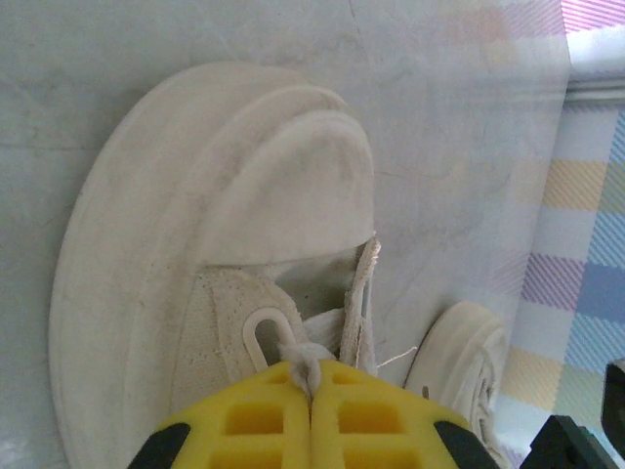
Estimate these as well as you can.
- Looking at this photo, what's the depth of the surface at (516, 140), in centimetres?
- Roughly 43.9 centimetres.
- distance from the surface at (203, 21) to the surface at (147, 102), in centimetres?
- Roughly 4.0 centimetres.
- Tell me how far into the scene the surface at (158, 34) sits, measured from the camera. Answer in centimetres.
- Roughly 11.2 centimetres.
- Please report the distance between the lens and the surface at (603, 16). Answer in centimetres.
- Roughly 50.2 centimetres.
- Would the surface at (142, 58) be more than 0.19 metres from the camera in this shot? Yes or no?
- No.
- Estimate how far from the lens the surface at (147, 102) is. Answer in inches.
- Roughly 4.0 inches.
